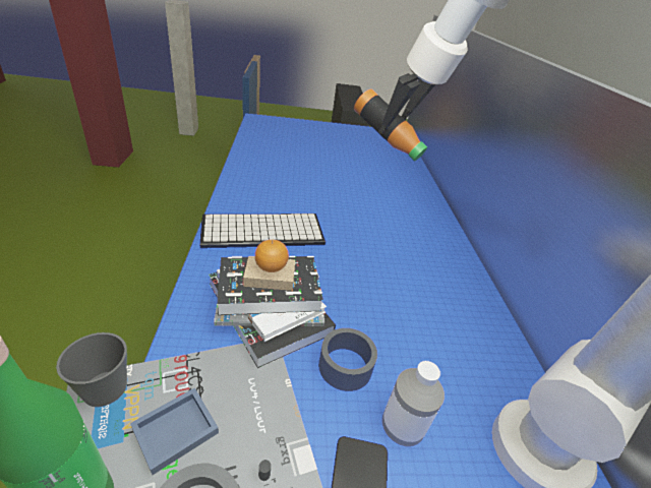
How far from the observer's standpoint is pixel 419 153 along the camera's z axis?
1.971 feet

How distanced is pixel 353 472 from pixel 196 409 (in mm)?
248

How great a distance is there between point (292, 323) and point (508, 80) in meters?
0.774

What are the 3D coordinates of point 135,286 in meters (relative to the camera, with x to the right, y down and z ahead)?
(-0.974, 0.217, 1.940)

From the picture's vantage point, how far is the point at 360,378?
0.617 metres

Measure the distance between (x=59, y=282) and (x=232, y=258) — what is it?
164.4cm

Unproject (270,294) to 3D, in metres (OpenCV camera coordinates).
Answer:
(-0.099, 0.090, 0.675)

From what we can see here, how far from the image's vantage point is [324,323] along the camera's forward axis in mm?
709

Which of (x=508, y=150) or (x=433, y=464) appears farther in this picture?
(x=508, y=150)

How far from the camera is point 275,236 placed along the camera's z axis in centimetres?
92.9

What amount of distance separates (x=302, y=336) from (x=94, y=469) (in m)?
0.349

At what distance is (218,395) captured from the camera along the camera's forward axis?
0.598 m

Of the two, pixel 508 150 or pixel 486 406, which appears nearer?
pixel 486 406

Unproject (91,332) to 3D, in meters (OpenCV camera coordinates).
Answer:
(-1.044, 0.396, 1.683)

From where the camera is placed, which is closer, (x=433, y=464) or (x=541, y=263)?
(x=433, y=464)

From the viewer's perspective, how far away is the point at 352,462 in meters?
0.535

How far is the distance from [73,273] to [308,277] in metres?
1.771

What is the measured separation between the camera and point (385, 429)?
0.584 metres

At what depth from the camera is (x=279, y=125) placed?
1589 mm

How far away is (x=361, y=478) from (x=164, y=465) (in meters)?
0.266

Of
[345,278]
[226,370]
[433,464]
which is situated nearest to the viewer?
[433,464]

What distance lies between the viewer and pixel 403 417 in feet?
1.755

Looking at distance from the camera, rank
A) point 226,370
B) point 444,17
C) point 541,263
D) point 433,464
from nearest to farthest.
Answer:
point 444,17 < point 433,464 < point 226,370 < point 541,263
